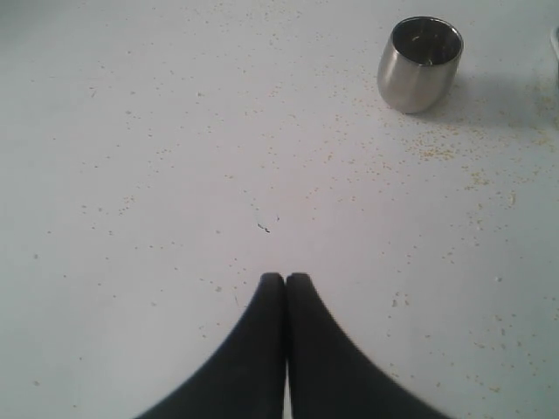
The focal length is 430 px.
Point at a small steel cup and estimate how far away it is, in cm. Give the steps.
Position in the image: (417, 65)
Endpoints: (383, 52), (453, 77)
Size in the image = √((453 - 383)² + (77 - 52)²) = 74 px
Real size ≈ 6.9 cm
Distance from the camera = focal length × real size / size in the image = 430 × 6.9 / 74 = 40.1 cm
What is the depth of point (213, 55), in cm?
51.3
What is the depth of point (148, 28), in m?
0.540
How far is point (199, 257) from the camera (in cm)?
38.5
